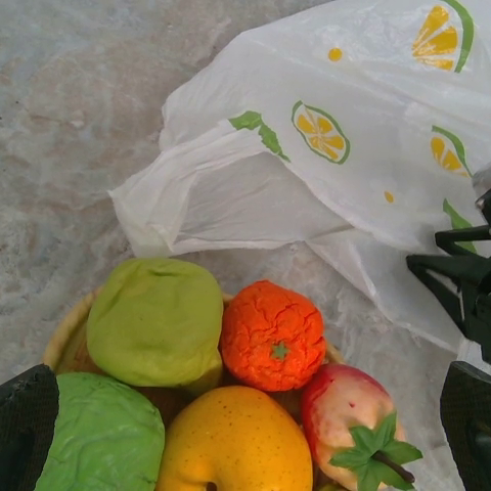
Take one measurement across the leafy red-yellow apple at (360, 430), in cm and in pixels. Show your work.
True span ≈ 4.7 cm
Opposite edges: (313, 457), (395, 411)
Span in pixels = √((395 - 313)² + (457 - 411)²) = 94 px
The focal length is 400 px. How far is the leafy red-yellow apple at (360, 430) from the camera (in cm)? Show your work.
Distance from the camera = focal length × true span / span in pixels = 400 × 4.7 / 94 = 20.0 cm
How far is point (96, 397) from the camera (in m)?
0.169
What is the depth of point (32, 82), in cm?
28.3
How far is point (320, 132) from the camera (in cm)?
34.8
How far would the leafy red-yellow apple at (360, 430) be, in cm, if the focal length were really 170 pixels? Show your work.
Distance from the camera = focal length × true span / span in pixels = 170 × 4.7 / 94 = 8.5 cm
